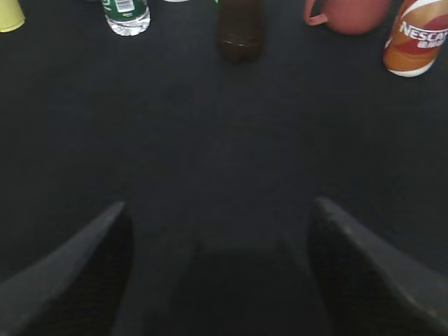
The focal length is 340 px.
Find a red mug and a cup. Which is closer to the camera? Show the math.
Red mug: at (347, 17), depth ≈ 38.2 cm
Cup: at (11, 14), depth ≈ 44.2 cm
Compare the depths: 38.2 < 44.2
Closer to the camera: red mug
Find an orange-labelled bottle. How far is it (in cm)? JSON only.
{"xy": [418, 33], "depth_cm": 30.8}
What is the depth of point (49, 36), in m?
0.432
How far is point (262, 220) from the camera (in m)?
0.267
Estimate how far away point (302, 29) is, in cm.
40.9
